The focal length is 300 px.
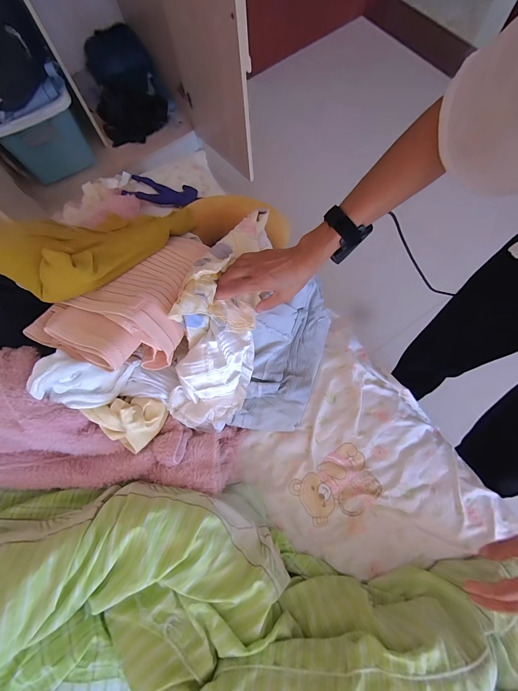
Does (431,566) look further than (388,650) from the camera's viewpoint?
Yes

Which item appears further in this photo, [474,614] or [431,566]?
[431,566]

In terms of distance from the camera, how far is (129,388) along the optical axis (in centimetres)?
47.8

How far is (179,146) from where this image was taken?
138.4 cm

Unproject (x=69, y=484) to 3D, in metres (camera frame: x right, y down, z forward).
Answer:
(-0.282, 0.207, 0.450)

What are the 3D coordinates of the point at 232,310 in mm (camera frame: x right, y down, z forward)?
(-43, -56, 481)

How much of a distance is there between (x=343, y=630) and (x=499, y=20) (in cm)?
277.2

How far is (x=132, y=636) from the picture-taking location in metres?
0.38

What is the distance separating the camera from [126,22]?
4.007 feet

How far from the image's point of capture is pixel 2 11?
97.0 cm

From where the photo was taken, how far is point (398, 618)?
16.22 inches

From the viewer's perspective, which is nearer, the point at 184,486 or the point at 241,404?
the point at 184,486

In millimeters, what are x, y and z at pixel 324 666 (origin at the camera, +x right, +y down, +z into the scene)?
(81, 396, 373)

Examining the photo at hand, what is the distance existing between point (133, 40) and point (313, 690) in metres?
1.98

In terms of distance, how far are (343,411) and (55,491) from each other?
1.582 feet

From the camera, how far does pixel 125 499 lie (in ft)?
1.36

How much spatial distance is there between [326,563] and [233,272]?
496 mm

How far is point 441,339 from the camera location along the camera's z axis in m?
0.69

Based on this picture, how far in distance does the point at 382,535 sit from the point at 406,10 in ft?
8.11

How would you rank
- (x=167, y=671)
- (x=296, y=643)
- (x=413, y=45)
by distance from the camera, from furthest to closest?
1. (x=413, y=45)
2. (x=296, y=643)
3. (x=167, y=671)

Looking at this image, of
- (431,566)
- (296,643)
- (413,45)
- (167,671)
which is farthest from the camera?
(413,45)

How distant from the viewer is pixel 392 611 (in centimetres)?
42.3

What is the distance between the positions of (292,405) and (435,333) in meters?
0.40
